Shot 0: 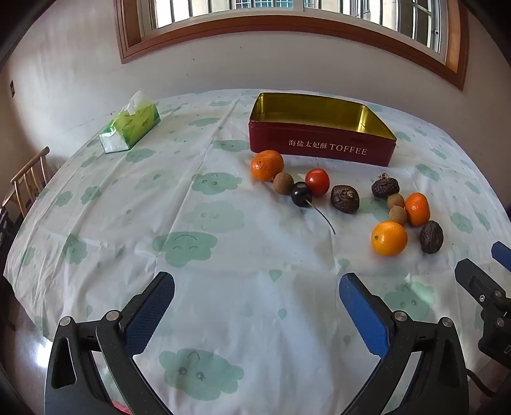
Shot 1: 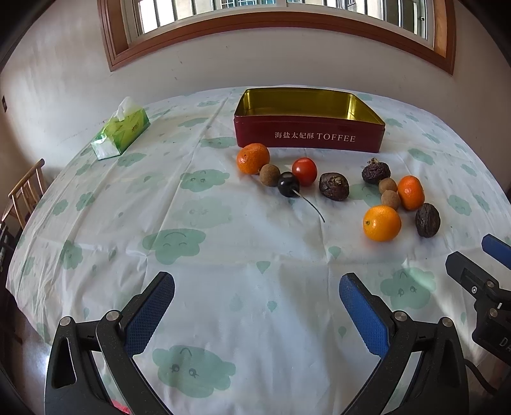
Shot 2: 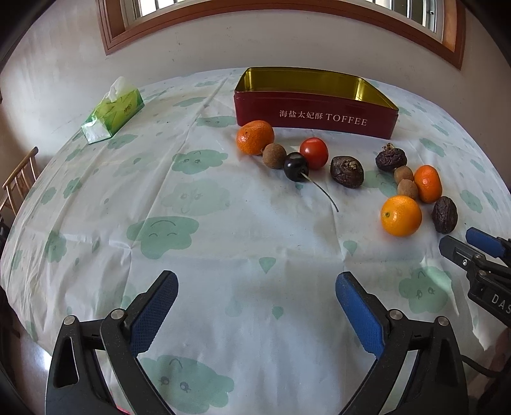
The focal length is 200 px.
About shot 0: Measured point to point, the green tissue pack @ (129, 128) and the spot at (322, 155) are 0.375 meters apart.
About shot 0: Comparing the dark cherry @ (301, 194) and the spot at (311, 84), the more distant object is the spot at (311, 84).
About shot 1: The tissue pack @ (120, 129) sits 0.318 meters from the camera.
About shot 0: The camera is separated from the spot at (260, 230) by 0.196 meters.
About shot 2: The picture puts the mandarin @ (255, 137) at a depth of 0.185 meters.
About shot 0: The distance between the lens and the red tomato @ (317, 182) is 0.209 meters.
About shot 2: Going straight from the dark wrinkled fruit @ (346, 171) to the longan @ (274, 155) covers 0.070 meters.
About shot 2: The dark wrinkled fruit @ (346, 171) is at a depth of 0.165 meters.
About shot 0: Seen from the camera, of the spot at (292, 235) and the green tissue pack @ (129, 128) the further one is the green tissue pack @ (129, 128).
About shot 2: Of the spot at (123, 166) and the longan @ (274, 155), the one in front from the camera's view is the longan @ (274, 155).
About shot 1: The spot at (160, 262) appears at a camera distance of 0.172 meters.
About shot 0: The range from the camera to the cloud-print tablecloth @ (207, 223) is 0.204 meters.
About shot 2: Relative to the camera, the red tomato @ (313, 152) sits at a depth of 0.175 meters.
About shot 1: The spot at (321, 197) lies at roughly 0.209 meters from the camera.
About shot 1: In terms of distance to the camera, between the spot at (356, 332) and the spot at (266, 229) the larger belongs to the spot at (266, 229).
